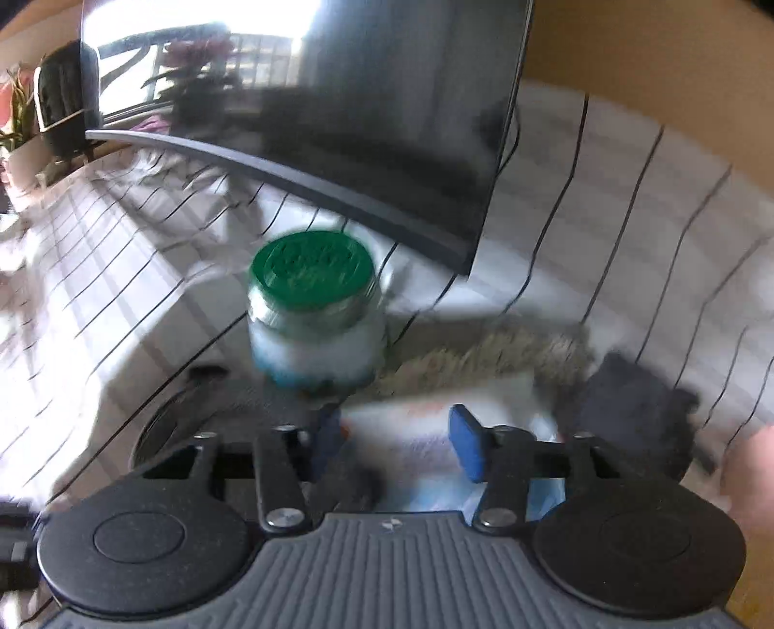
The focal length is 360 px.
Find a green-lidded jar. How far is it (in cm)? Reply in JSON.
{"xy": [315, 313], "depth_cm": 16.5}
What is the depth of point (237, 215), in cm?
29.8
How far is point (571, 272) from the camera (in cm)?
20.3
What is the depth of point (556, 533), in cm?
4.9
